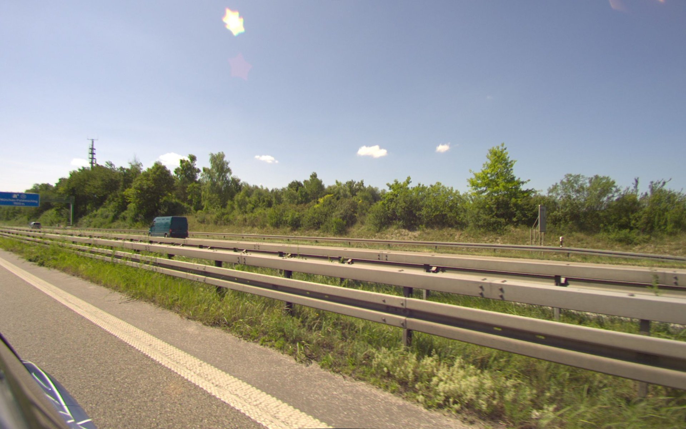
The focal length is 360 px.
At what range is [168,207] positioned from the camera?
6829 centimetres

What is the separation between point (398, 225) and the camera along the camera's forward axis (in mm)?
36856

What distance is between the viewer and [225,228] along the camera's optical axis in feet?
186

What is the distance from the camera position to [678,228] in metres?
22.7

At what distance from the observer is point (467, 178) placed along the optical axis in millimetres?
33274

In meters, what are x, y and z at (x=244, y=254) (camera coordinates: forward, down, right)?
(10.30, 1.16, -2.69)

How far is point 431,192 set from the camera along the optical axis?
3512 cm

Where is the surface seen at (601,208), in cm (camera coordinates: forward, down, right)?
(2691, -36, 1992)

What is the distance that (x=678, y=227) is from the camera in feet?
74.7

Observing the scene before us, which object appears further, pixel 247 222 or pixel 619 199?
pixel 247 222

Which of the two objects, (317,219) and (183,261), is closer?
(183,261)

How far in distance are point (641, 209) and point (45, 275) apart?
33.7m

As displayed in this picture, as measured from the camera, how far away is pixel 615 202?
969 inches

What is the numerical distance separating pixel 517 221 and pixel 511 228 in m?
1.31

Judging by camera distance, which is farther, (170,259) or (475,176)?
(475,176)

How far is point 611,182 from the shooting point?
24907 millimetres

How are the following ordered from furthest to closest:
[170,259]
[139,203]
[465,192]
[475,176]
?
[139,203], [465,192], [475,176], [170,259]

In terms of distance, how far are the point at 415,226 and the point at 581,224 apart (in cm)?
1379

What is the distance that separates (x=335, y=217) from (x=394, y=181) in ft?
27.7

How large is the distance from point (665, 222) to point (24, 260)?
34455mm

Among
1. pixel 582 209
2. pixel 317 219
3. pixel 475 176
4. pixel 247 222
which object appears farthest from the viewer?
pixel 247 222

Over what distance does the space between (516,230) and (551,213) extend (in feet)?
8.96

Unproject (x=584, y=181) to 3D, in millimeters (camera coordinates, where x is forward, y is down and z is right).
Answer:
(27523, -2394, 19047)
